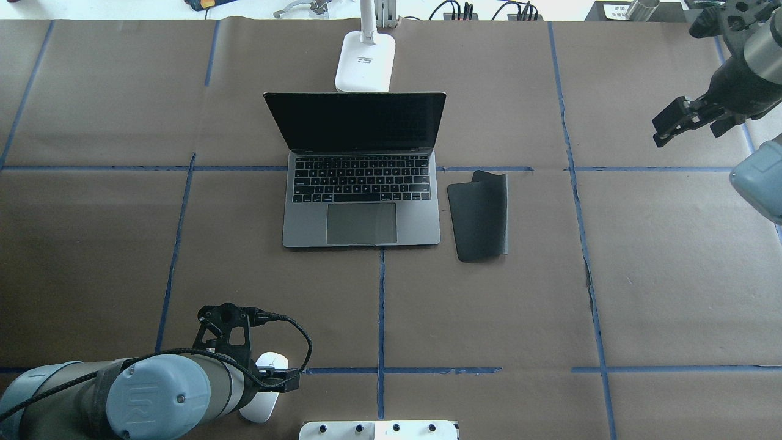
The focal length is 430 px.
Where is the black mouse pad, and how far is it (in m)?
(479, 205), 0.862 m
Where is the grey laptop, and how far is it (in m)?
(361, 171), 0.890 m
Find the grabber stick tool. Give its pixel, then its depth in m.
(319, 7), 1.169 m
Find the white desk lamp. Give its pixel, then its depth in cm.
(365, 63), 96.6 cm
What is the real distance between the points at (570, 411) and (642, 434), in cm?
12.3
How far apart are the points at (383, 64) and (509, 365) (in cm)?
68.5
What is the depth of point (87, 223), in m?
0.849
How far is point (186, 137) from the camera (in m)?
0.924
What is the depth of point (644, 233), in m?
0.852
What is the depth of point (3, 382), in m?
0.738
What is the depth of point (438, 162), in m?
0.900
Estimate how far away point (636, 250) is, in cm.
83.7
